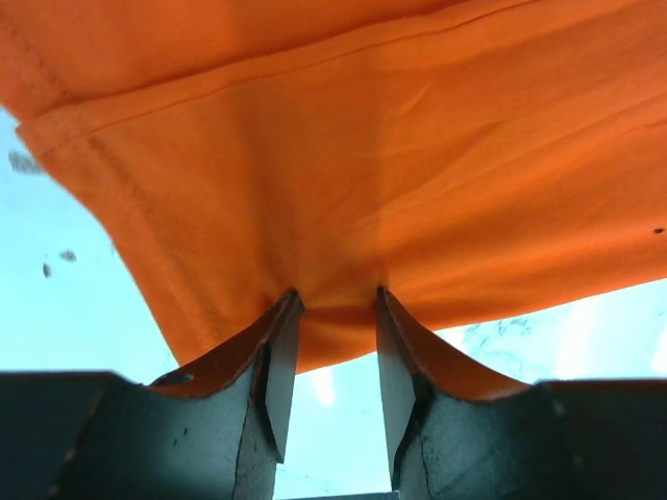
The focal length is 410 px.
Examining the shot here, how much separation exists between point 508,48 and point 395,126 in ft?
0.116

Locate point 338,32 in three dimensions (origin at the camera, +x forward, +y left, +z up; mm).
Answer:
(105, 0, 57)

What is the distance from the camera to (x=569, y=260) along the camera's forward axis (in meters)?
0.142

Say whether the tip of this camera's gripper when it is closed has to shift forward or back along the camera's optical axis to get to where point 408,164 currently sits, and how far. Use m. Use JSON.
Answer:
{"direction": "back", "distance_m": 0.026}

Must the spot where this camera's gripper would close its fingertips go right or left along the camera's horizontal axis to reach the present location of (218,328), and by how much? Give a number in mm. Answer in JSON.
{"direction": "left", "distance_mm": 44}

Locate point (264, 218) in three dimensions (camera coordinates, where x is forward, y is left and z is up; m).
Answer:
(0.134, 0.025, 0.011)

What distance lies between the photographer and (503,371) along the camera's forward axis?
0.580 ft

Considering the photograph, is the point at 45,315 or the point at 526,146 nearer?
the point at 526,146

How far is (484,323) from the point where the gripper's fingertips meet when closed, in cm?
6.0

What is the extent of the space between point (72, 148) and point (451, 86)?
11.0 cm

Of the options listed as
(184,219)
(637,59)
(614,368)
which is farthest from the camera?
(614,368)

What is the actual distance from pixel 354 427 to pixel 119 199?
147 mm

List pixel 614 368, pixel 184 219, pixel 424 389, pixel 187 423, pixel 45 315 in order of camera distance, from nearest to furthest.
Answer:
pixel 187 423, pixel 424 389, pixel 184 219, pixel 45 315, pixel 614 368

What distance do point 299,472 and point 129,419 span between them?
21.3cm

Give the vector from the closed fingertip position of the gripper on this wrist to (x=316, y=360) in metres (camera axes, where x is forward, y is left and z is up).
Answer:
(0.017, 0.008, -0.026)

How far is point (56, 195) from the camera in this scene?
5.04 inches

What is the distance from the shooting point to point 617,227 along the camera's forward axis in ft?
0.435

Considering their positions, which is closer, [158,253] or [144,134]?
[144,134]

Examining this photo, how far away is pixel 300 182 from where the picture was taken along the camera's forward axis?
0.411 ft

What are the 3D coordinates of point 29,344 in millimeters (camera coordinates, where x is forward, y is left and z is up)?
(165, 126, -38)

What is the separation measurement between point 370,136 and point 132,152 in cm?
7.1

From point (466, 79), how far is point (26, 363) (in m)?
0.202

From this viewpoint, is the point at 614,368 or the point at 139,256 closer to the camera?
the point at 139,256

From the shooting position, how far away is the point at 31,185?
126 mm

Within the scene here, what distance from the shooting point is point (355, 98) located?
11.4 centimetres

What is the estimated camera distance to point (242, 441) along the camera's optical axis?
0.066 metres

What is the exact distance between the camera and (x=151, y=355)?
0.555 ft
